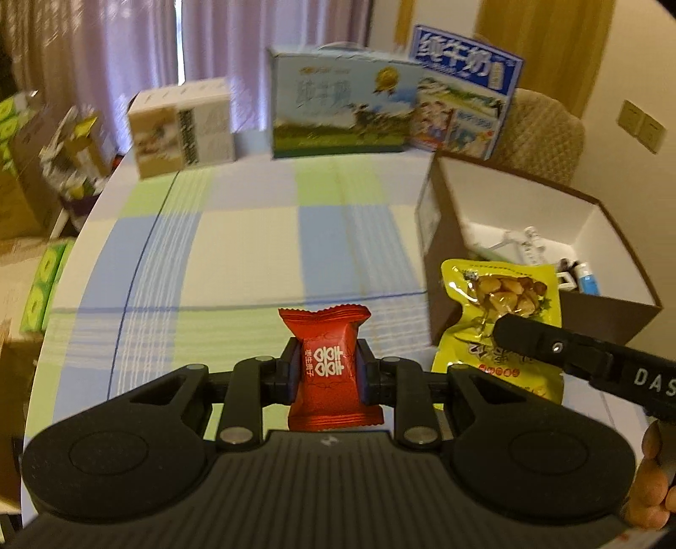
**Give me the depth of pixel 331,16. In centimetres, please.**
~104.3 cm

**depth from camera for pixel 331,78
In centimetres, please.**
~46.4 cm

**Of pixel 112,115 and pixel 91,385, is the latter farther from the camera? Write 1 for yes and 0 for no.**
0

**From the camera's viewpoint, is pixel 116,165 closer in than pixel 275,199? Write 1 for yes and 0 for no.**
0

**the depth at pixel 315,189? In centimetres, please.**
~50.4 cm

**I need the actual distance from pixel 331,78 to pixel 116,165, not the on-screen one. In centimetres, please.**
~87.0 cm

